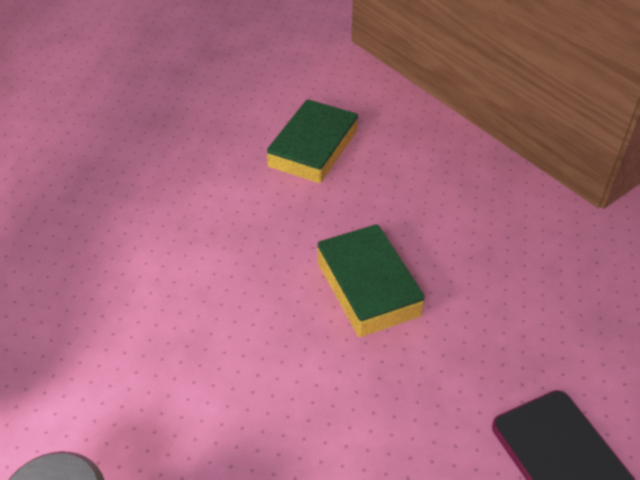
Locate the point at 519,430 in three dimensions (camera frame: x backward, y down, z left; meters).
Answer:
(-0.636, 0.155, -0.162)

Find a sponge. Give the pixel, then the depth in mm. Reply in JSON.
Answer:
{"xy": [312, 140], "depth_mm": 857}

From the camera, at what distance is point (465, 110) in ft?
3.017

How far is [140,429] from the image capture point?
2.115 feet

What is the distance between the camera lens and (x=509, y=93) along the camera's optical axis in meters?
0.849

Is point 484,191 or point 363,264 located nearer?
point 363,264

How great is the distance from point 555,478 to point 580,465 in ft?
0.080

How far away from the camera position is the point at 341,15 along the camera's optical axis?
108.1 cm

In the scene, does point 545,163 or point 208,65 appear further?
point 208,65

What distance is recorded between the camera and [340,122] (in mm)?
879

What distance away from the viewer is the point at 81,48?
1.024 meters

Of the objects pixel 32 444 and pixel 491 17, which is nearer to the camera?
pixel 32 444

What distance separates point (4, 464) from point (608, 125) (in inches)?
24.48

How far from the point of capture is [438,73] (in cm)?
92.8

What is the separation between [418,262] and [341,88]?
0.967 ft

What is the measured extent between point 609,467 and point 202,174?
0.499 m

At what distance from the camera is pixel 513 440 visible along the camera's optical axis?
63.0 centimetres

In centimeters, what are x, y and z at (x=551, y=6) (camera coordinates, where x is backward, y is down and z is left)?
(-75.0, -22.4, -22.2)
